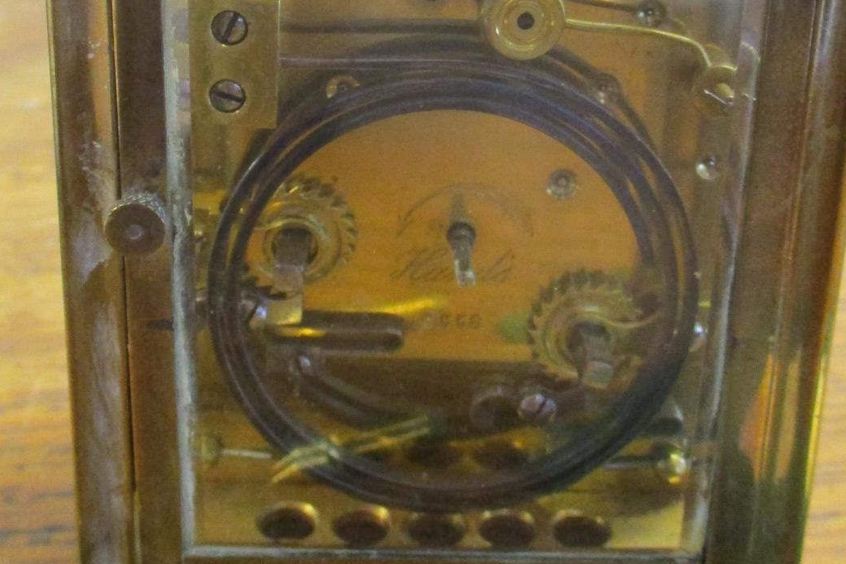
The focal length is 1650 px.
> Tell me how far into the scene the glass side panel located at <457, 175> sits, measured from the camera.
Estimated at 204 mm.
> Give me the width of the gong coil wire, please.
That'd be about 58 mm.
